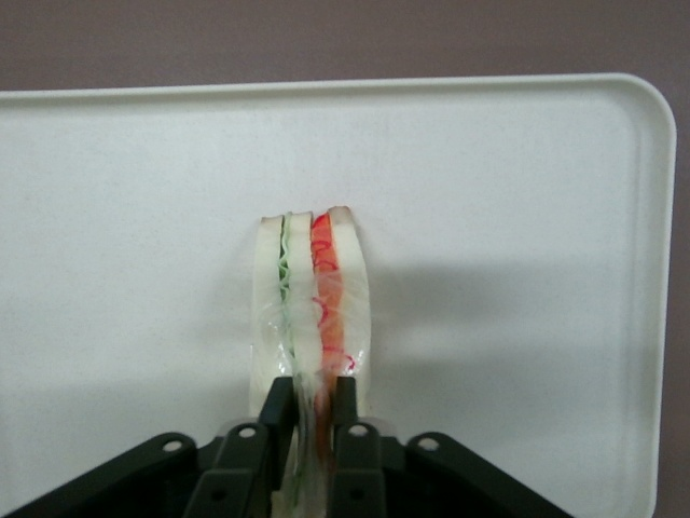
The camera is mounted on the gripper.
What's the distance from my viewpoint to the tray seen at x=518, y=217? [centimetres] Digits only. 22.3
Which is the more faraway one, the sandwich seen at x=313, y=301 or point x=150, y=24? point x=150, y=24
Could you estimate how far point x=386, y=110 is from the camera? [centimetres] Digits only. 21.4
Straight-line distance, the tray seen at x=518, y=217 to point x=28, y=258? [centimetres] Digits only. 25.6
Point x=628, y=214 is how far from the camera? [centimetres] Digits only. 22.6
